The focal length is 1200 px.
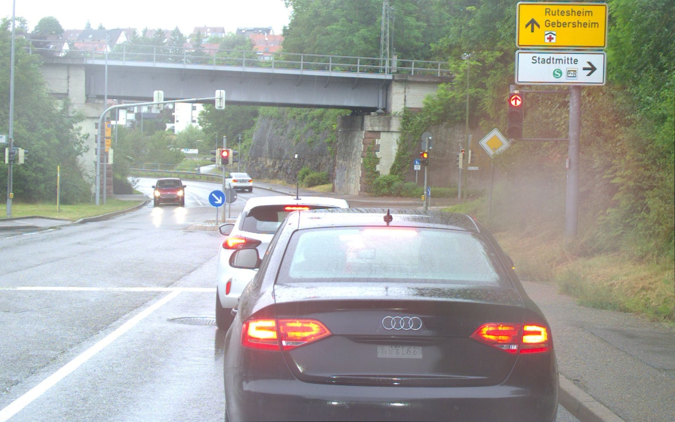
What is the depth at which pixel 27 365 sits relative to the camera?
1020 centimetres

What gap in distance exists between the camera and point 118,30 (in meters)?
69.8

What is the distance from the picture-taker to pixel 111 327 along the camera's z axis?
12.8 meters

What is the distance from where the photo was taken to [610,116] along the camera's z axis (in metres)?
24.1

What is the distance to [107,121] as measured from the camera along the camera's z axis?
3030 inches

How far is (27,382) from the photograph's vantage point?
365 inches

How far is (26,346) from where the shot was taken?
37.4 feet

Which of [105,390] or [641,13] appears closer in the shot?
[105,390]

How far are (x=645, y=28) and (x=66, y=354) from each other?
16633 mm

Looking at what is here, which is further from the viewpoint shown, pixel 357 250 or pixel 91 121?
pixel 91 121

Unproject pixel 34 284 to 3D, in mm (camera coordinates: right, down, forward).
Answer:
(-4724, 1216, 18898)

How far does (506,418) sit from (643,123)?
18187 millimetres

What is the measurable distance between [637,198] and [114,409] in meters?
14.3

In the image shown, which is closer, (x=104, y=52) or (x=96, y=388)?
(x=96, y=388)

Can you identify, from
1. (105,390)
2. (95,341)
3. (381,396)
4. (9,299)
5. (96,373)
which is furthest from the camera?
(9,299)

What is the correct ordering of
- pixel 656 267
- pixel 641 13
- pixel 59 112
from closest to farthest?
pixel 656 267
pixel 641 13
pixel 59 112

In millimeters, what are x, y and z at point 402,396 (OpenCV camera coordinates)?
(315, 884, 5657)

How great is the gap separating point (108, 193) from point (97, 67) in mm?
14011

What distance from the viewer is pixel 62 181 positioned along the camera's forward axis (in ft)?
211

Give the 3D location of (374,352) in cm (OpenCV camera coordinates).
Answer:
(19, 69, 571)

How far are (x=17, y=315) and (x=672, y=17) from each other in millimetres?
12168

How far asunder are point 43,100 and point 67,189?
5.12m

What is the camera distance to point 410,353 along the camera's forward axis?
18.7 ft
